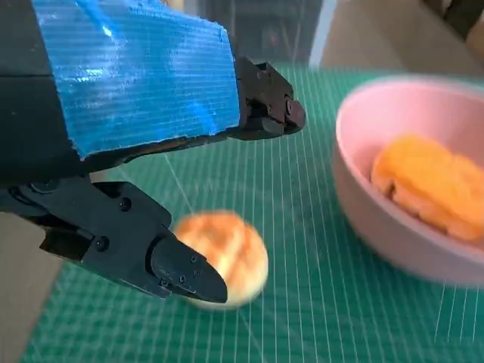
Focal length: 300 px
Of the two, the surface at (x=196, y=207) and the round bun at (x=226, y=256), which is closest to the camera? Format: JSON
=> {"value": "round bun at (x=226, y=256)"}
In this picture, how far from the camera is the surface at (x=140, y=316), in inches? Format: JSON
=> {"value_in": 8.6}
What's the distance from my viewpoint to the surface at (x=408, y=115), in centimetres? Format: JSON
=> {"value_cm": 29.1}
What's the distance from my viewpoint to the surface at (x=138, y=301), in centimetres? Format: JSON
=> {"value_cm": 22.6}
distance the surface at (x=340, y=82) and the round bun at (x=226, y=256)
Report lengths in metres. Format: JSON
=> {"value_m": 0.369}
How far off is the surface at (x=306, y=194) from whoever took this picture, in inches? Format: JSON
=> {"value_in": 12.0}
